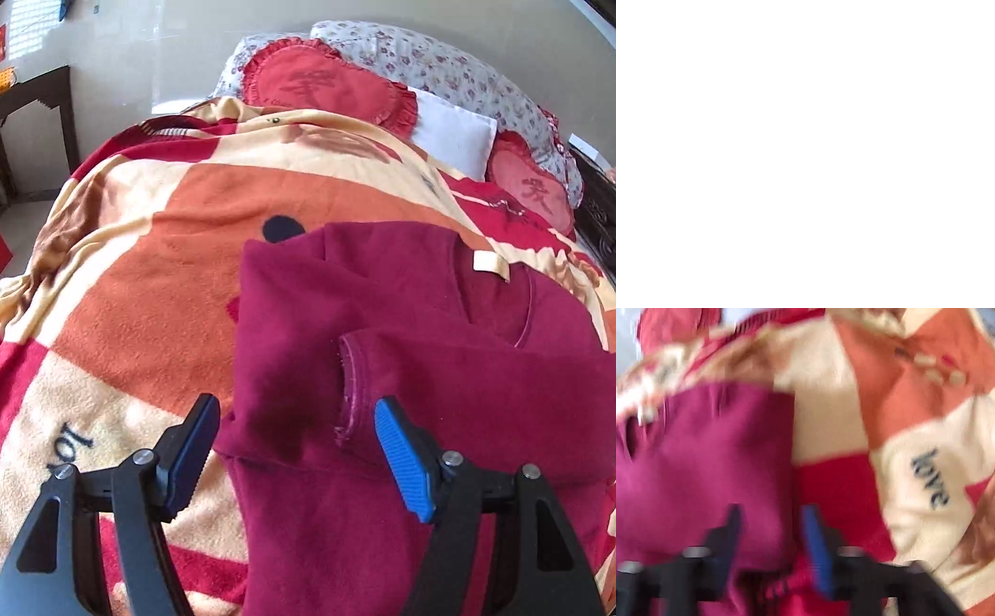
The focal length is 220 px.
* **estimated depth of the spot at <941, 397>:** 198 millimeters
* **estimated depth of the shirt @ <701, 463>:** 191 millimeters
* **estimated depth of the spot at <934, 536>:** 140 millimeters
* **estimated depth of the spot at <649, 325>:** 588 millimeters
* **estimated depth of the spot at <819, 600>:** 137 millimeters
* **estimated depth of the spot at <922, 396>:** 199 millimeters
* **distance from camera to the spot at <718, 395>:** 215 millimeters
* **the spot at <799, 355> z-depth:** 247 millimeters
